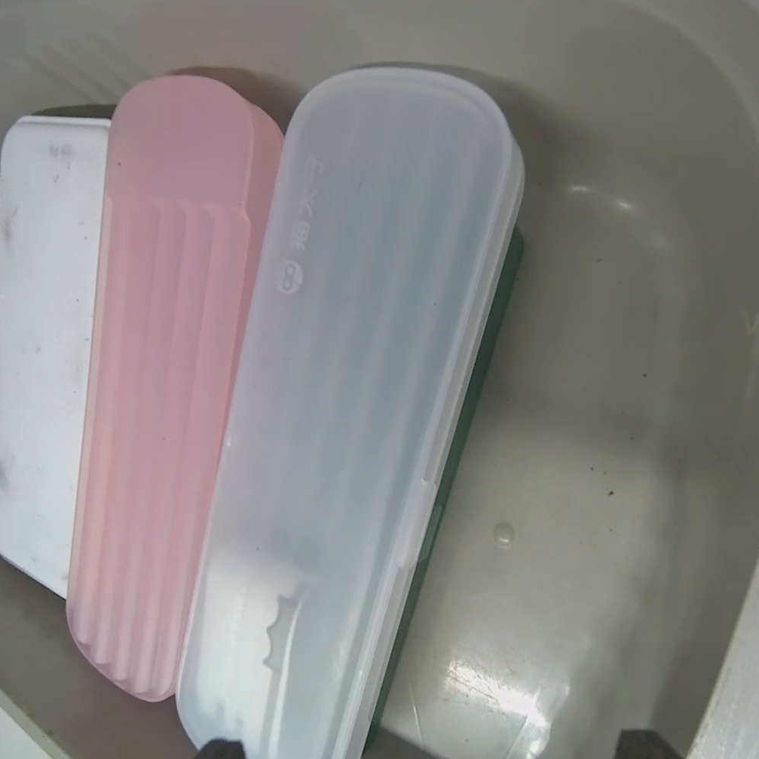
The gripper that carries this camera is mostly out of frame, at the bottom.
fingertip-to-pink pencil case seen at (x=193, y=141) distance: 18.3 cm
